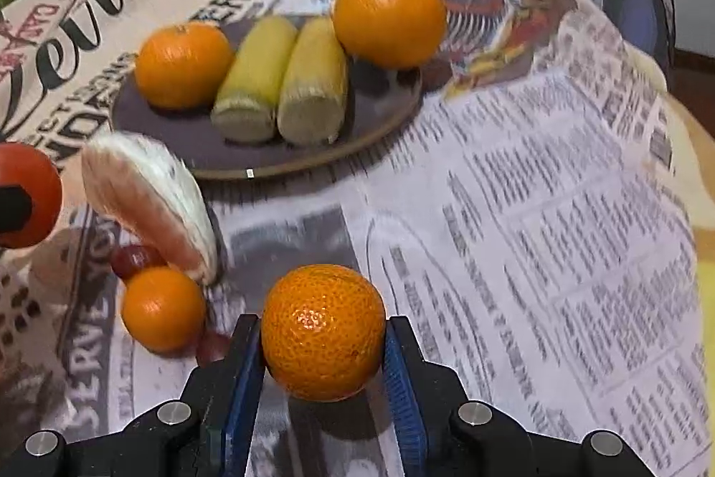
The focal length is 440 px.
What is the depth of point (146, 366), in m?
0.16
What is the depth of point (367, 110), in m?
0.24
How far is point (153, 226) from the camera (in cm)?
18.8
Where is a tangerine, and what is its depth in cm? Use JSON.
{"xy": [323, 332], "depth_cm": 10.4}
